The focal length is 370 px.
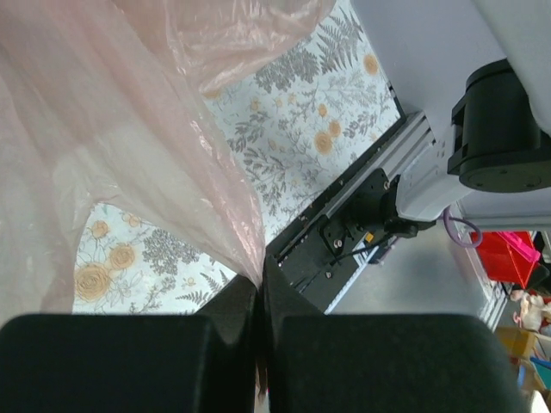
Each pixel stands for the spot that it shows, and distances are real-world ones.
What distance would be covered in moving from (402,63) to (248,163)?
18.09 inches

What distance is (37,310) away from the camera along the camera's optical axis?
14.17 inches

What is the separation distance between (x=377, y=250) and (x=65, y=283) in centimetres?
50.8

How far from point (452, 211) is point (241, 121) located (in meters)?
0.578

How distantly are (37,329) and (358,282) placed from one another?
0.651m

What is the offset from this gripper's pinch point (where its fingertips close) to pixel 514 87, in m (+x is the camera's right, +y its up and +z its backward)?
(0.185, 0.110, -0.132)

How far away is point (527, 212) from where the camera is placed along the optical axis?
0.789m

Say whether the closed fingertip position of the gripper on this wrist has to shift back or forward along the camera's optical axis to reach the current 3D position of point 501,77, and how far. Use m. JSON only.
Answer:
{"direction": "forward", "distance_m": 0.139}

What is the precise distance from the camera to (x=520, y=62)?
0.658 feet

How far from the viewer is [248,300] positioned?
9.6 centimetres

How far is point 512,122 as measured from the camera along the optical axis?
27.3 centimetres

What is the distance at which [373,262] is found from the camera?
67.6 cm

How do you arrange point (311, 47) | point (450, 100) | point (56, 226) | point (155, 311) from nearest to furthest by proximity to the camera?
point (56, 226) → point (155, 311) → point (311, 47) → point (450, 100)

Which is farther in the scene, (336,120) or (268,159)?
(336,120)

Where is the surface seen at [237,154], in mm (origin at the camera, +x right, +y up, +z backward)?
(-54, 73, -518)

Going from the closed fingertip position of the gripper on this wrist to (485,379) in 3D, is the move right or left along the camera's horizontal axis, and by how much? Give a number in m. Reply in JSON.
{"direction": "right", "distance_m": 0.023}

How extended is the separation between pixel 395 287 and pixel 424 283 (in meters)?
0.099

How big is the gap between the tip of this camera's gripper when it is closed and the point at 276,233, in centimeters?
40.3

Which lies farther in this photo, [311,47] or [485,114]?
[311,47]

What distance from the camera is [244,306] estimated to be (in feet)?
0.298

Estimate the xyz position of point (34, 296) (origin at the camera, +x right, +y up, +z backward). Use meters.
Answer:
(-0.239, -0.089, -0.358)

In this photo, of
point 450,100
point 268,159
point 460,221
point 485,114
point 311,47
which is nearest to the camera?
point 485,114

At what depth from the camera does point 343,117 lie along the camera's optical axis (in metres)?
0.659

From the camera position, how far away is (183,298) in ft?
1.496

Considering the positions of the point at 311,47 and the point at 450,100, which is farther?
the point at 450,100

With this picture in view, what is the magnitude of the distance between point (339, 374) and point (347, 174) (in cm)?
64.1

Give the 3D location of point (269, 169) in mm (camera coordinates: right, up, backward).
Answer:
(-9, 56, -552)
